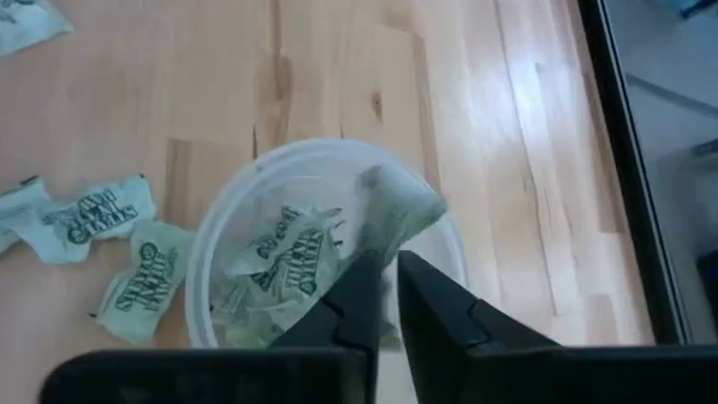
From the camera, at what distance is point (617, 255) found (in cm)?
35.5

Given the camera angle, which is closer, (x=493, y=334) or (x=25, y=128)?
(x=493, y=334)

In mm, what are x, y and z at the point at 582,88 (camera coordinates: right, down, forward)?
(229, -116, 399)

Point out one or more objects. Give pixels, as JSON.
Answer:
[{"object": "clear cup", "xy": [315, 248]}, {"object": "crumpled sachet", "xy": [392, 236]}]

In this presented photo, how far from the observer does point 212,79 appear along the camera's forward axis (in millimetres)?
220

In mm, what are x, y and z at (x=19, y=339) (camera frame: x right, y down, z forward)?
(-135, 55, 155)

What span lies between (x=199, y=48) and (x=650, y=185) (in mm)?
407

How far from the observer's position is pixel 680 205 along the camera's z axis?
2.203 meters

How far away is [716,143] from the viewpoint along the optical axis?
2.541 meters

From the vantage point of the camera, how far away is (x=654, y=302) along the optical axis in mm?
354

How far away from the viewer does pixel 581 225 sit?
341 mm

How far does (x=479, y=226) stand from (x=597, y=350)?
0.257 m

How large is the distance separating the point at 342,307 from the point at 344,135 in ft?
0.623

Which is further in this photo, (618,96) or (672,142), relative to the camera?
(672,142)

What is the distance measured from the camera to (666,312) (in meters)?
0.348

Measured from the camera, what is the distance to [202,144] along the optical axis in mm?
208

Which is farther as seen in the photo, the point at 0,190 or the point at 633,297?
the point at 633,297

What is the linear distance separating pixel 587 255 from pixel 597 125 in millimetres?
143
